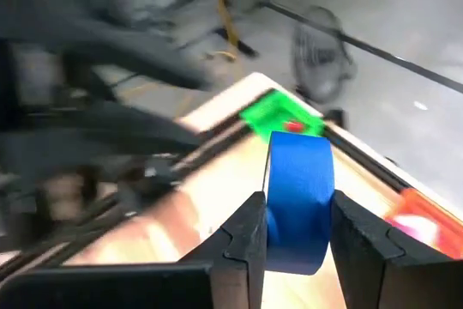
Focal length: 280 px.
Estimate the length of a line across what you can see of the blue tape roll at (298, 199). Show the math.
True span ≈ 5.5 cm
Opposite edges: (294, 273), (304, 134)
Span in pixels = √((304 - 294)² + (273 - 134)²) = 139 px
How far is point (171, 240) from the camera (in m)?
0.533
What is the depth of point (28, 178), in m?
0.114
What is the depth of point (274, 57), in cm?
237.5
